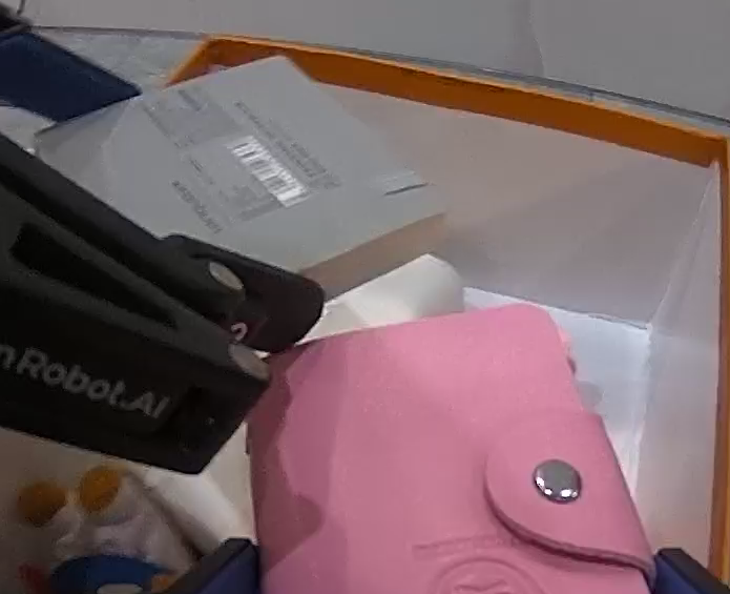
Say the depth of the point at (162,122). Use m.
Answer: 0.201 metres
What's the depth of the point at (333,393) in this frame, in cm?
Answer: 14.7 centimetres
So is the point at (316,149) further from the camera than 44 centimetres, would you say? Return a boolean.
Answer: False
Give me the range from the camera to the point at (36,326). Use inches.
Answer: 3.2 inches
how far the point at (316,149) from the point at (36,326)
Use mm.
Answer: 127 millimetres
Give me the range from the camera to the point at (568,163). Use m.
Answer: 0.302 metres
